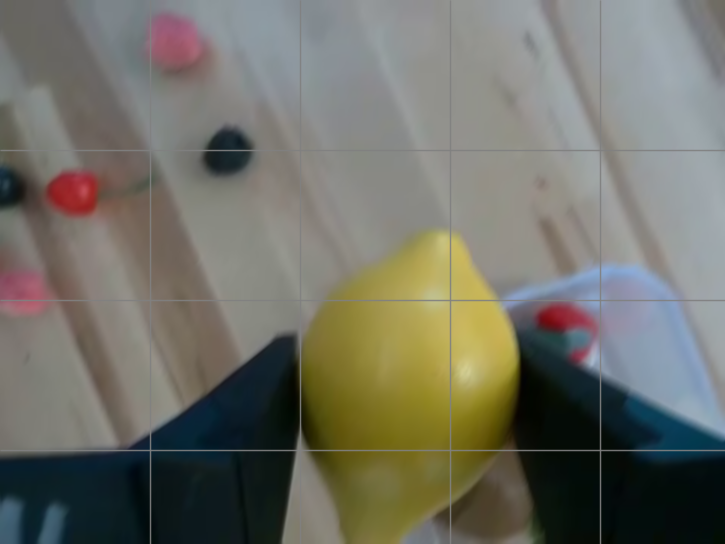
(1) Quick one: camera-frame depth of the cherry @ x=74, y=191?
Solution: 256 millimeters
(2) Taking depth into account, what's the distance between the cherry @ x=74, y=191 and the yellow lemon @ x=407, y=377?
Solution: 243 millimeters
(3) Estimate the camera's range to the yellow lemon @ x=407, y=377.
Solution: 81 millimeters
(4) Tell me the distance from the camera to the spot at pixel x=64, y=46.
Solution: 273 millimeters
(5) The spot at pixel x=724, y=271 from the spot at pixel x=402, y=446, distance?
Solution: 258 millimeters
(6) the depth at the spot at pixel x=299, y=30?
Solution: 263 millimeters
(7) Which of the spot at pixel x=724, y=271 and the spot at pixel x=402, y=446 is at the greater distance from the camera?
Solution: the spot at pixel x=724, y=271
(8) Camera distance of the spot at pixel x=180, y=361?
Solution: 276 millimeters
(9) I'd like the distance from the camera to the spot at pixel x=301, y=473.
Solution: 279 millimeters
